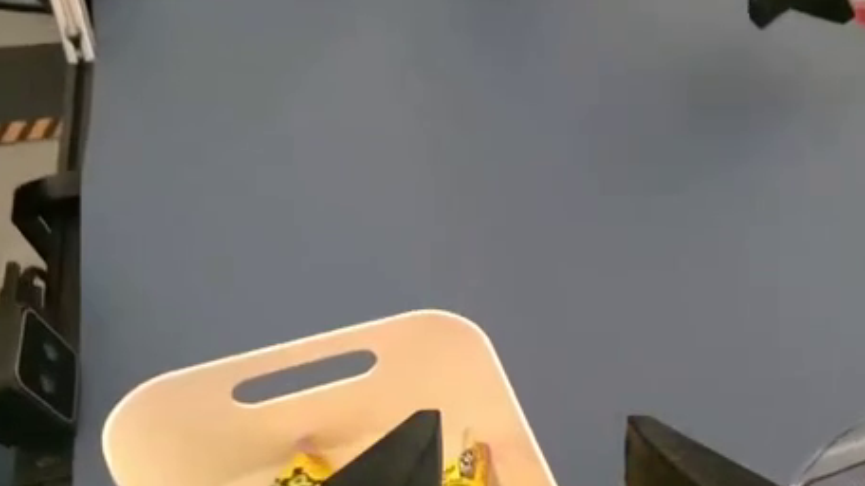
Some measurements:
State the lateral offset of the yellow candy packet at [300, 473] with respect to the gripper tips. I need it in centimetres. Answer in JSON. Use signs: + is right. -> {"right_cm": -8.7}
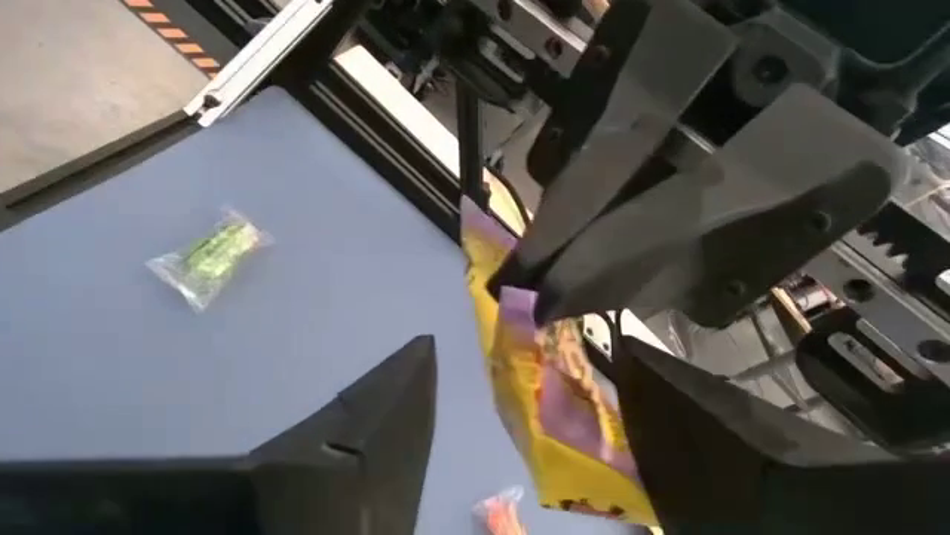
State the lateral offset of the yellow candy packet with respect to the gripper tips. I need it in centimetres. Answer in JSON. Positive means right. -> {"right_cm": 0.8}
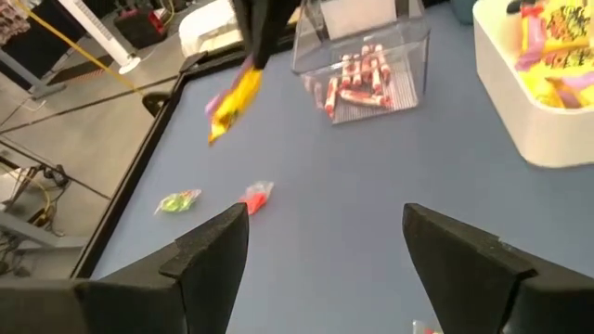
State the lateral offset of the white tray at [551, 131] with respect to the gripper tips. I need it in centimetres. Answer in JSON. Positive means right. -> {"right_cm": 19.2}
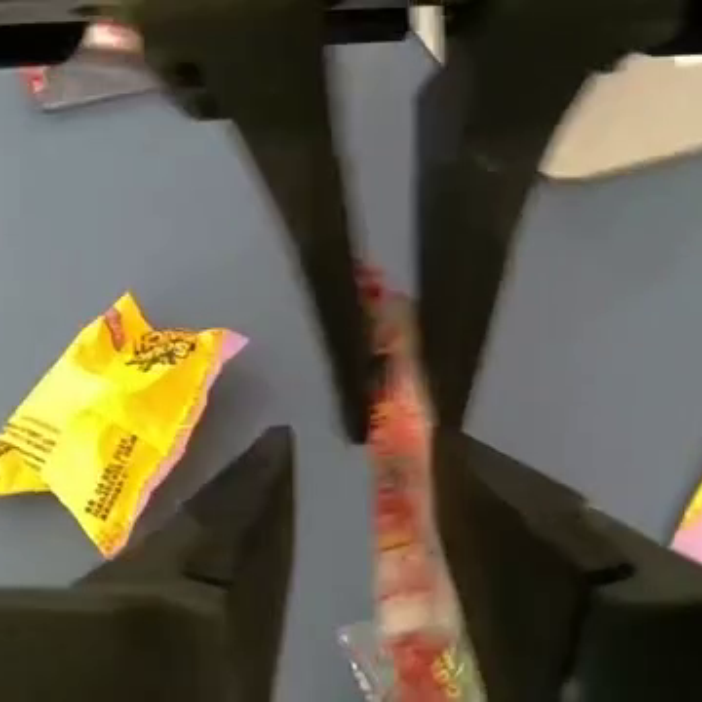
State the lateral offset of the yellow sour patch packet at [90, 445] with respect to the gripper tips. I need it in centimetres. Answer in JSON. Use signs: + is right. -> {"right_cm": -6.9}
